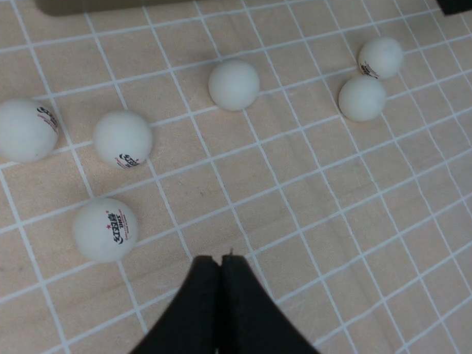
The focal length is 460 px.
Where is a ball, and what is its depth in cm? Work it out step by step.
Location: (23, 126)
Edges: (22, 99), (22, 162)
Size in the image = 162 − 99 = 63 px
Actual size ≈ 3.8 cm
Distance = focal length × actual size / size in the image = 460 × 3.8 / 63 = 27.7 cm
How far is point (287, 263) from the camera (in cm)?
36.3
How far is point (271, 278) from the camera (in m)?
0.35
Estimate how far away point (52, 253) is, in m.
0.30
